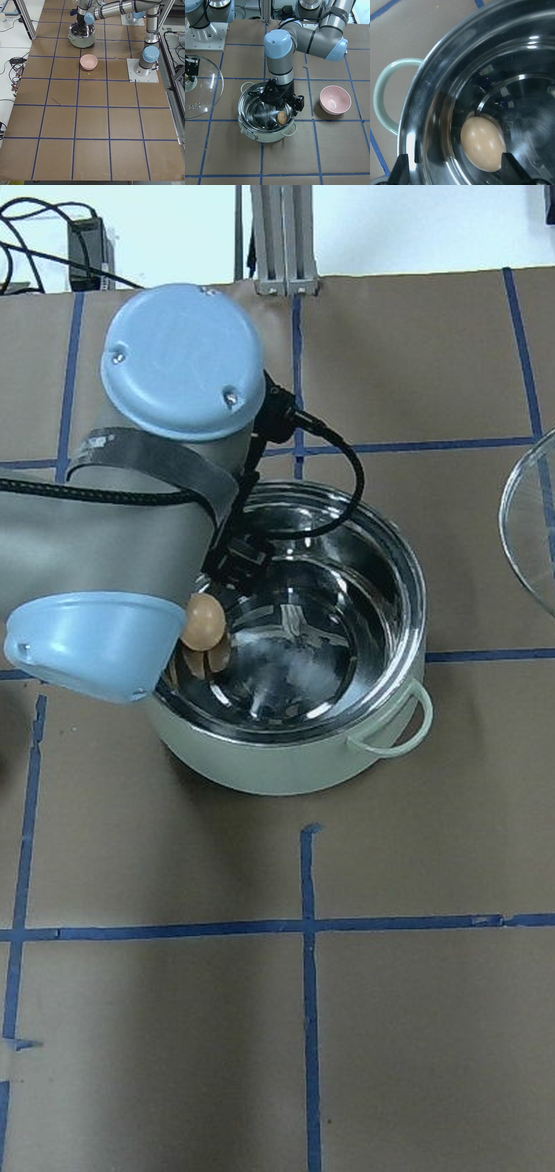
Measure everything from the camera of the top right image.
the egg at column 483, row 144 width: 56mm.
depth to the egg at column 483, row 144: 210mm.
